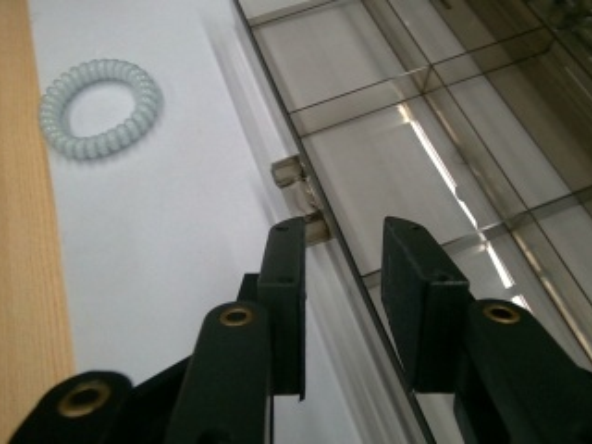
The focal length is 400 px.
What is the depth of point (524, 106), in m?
0.179
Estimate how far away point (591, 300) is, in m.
0.144
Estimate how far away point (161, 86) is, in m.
0.188
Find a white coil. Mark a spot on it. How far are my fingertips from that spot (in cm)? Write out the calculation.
Where the fingertips would meet: pixel (343, 252), depth ≈ 11.2 cm
White coil: pixel (93, 147), depth ≈ 17.0 cm
Ahead = object depth - fingertip depth = 17.0 - 11.2 = 5.8 cm
Right of the fingertips ≈ -10.2 cm
Down from the fingertips ≈ -4.1 cm
Straight-line distance = sqrt(ahead^2 + right^2 + down^2) = sqrt(5.8^2 + (-10.2)^2 + (-4.1)^2) = 12.4 cm
